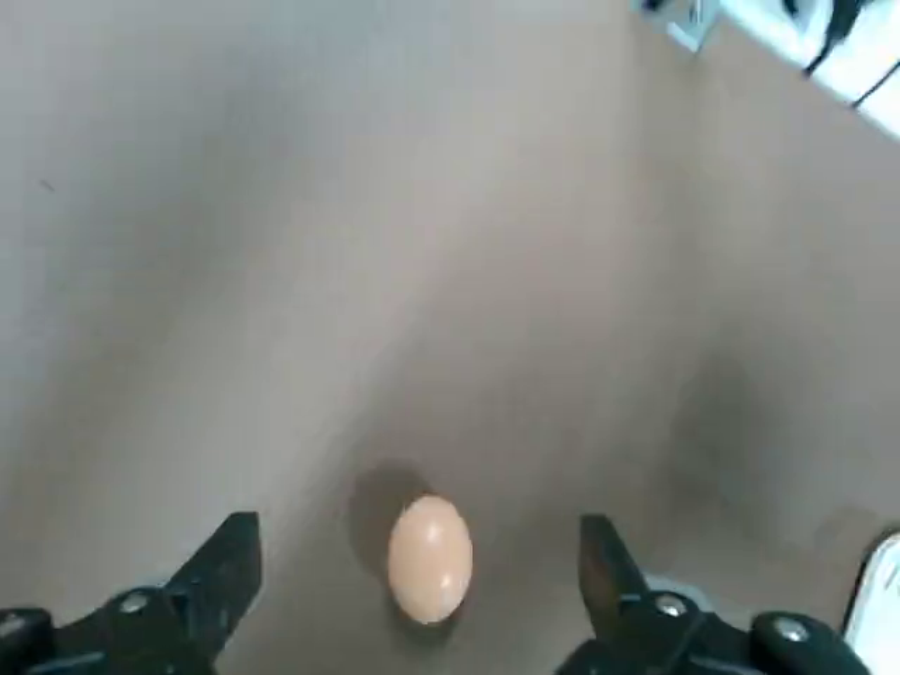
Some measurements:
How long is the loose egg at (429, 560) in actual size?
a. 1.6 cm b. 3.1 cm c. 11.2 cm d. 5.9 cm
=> d.
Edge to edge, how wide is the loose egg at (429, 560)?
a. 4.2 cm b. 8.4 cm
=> a.
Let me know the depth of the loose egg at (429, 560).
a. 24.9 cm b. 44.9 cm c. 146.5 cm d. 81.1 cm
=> a.
